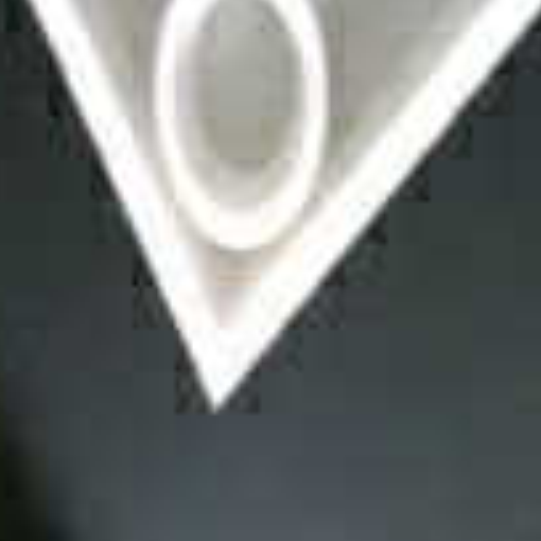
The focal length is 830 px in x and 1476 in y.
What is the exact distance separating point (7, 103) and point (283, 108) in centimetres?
5.9

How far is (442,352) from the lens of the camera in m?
0.19

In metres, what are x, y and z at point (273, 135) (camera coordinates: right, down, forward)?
(0.001, -0.017, 0.185)

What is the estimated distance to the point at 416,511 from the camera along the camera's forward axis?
198mm

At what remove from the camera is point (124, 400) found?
0.639ft

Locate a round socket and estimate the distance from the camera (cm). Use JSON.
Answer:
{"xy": [241, 82], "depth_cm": 18.3}

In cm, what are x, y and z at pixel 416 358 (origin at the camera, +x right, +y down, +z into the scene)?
(3.4, 1.1, 19.3)

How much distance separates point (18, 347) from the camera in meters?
0.19

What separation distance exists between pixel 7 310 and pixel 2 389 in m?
0.01

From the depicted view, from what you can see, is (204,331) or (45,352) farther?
(45,352)

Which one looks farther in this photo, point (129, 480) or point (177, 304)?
point (129, 480)

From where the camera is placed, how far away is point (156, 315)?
0.19 metres

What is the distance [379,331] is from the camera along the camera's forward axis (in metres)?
0.19

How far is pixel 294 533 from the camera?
19.9 cm

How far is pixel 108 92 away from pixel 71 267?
0.04m

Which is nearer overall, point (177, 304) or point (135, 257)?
point (177, 304)

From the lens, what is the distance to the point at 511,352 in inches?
7.57
